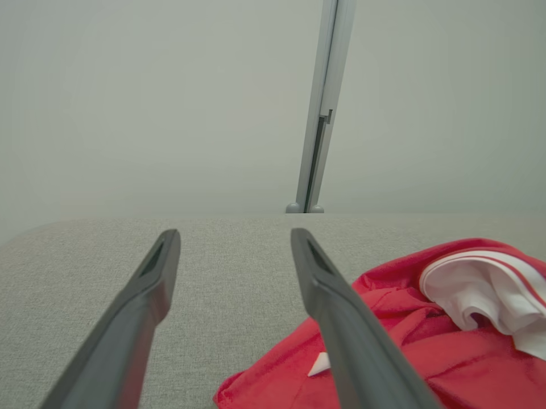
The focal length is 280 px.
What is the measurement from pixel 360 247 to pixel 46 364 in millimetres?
378

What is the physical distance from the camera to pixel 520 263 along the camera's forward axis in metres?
0.220

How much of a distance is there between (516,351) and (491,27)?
0.765 meters

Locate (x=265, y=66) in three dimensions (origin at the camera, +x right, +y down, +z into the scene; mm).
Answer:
(-17, -324, 661)

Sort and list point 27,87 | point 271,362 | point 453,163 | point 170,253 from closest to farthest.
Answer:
point 170,253
point 271,362
point 27,87
point 453,163

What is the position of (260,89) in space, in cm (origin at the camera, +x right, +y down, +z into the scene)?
(-3.0, -27.9, 68.3)

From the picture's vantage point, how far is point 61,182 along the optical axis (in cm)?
69.4

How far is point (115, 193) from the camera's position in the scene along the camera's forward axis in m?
0.734

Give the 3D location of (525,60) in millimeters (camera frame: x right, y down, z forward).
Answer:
(626, -358, 732)

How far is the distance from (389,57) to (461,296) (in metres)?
0.613

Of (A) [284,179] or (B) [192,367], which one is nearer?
(B) [192,367]

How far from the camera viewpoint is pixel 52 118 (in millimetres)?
624

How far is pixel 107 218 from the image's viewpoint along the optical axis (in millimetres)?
442

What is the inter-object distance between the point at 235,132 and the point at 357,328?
0.695 meters

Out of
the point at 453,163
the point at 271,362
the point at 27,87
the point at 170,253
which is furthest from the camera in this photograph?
the point at 453,163

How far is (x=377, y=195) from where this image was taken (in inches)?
33.37

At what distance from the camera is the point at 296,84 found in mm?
691

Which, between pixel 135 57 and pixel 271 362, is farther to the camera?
pixel 135 57

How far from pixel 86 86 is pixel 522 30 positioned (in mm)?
1041

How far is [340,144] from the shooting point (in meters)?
0.762

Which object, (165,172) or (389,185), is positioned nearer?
(165,172)

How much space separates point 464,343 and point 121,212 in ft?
2.627

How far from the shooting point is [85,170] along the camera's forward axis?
0.692 metres
